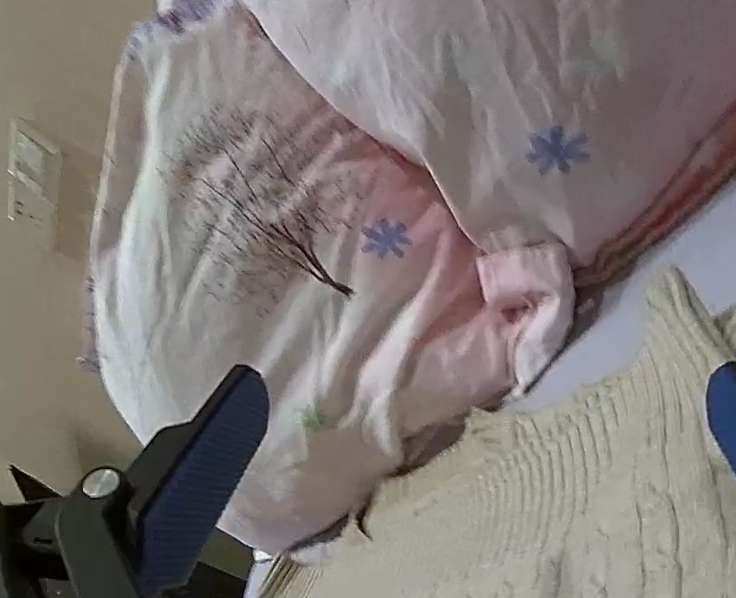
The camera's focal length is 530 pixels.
Question: Length of the straight line joining the spot at x=124, y=217 and the spot at x=283, y=348? Give it in centimeters. A rough figure will do.
Answer: 16 centimeters.

Question: How do the spot at x=69, y=393 and the spot at x=124, y=217 compare, which is closer to the camera?
Answer: The spot at x=124, y=217.

Question: The spot at x=509, y=30 and the spot at x=225, y=550: distance? Give it in centimeters. A rough figure will do.
Answer: 120 centimeters.

Question: Please report the distance between the lens and the spot at x=283, y=348. Give it in centimeters. A rough figure will do.
Answer: 33 centimeters.

Question: Measure the straight-line distance from the spot at x=61, y=306 to the spot at x=210, y=379. Give it in centimeters. A rough figure will do.
Answer: 46 centimeters.

Question: Work out how far the spot at x=61, y=306 is from the camera's viewpoint. Give it in centimeters. A rough figure will do.
Answer: 68 centimeters.

Question: Looking at this photo, what's the depth of the spot at x=210, y=379? Give it in centimeters. A rough figure will do.
Answer: 37 centimeters.

